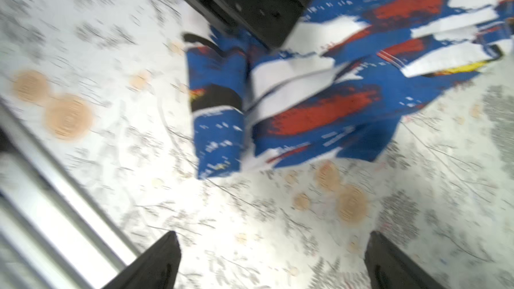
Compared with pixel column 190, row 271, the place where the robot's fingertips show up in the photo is higher.
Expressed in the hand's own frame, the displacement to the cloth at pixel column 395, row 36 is 137 mm to the right, 80 mm up and 180 mm forward.
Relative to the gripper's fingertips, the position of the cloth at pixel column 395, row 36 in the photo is higher.
